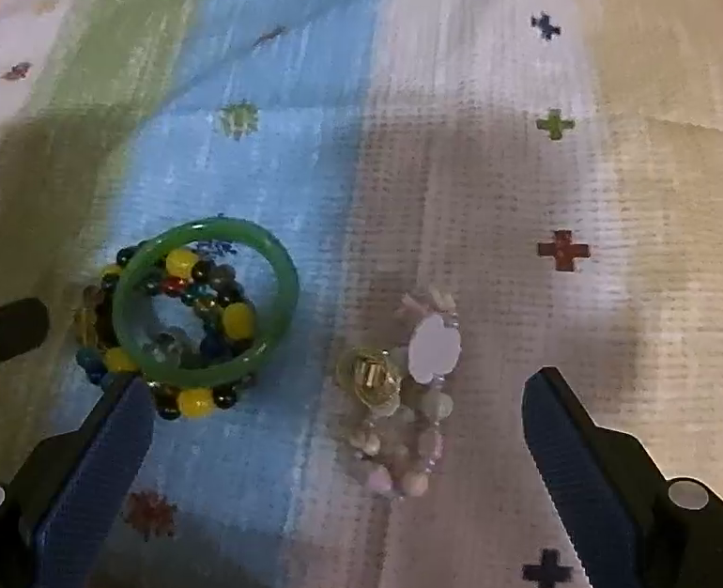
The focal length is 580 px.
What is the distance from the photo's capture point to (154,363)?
0.698 feet

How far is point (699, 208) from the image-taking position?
19.8cm

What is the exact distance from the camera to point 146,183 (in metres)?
0.252

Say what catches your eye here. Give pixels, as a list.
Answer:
- pale bead bracelet (407,435)
- multicoloured bead bracelet (193,402)
- green bangle (289,282)

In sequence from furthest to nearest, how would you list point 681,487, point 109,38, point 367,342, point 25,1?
point 25,1
point 109,38
point 367,342
point 681,487

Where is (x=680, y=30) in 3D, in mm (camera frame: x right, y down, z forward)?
(158, -124, 230)

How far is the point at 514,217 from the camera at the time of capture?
0.215m

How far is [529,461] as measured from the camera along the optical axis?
18.0 cm

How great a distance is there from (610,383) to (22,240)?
27.0 cm

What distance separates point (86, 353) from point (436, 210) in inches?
5.96

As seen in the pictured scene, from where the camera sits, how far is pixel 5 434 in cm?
21.3

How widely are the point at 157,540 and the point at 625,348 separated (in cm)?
18.1

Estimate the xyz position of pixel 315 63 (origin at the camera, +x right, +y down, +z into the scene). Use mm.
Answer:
(-22, -108, 257)

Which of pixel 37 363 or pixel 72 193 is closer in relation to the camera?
pixel 37 363

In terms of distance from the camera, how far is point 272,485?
0.194 m

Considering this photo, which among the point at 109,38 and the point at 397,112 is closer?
the point at 397,112

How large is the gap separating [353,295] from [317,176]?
2.20 inches

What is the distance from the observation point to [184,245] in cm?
23.8
